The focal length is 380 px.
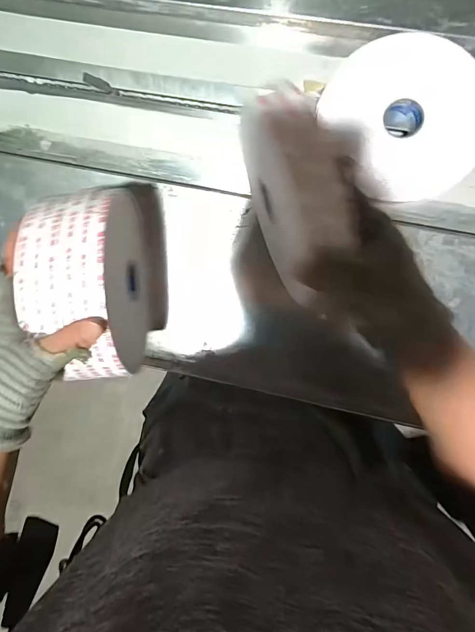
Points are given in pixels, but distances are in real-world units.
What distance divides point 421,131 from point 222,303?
0.948 feet

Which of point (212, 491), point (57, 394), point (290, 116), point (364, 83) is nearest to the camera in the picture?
point (290, 116)

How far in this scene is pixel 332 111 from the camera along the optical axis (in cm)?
40.0

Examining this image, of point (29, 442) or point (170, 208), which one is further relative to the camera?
point (29, 442)

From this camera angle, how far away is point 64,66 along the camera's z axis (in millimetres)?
405

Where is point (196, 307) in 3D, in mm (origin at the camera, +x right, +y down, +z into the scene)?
(-52, -14, 459)

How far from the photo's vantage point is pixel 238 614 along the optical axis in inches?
7.87

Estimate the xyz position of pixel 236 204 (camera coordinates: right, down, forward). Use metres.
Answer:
(-0.002, -0.132, 0.422)

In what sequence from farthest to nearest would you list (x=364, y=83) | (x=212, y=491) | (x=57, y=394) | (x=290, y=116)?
1. (x=57, y=394)
2. (x=364, y=83)
3. (x=212, y=491)
4. (x=290, y=116)

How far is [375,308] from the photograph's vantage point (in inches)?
10.57

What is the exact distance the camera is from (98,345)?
287mm

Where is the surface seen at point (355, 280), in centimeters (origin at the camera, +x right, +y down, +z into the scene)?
(7.6, -2.6, 25.6)

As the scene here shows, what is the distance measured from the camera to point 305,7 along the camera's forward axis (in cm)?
38.2

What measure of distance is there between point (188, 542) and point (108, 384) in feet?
4.032

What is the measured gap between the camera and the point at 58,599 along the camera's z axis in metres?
0.241

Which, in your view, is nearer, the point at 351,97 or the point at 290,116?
the point at 290,116

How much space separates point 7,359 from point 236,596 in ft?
0.660

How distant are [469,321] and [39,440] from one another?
1403 millimetres

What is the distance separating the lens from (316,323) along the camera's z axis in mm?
423

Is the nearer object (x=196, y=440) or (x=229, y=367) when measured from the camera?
(x=196, y=440)

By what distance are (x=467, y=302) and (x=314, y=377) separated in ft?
0.611

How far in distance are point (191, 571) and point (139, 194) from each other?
0.345 meters

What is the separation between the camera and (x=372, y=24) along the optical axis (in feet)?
1.248
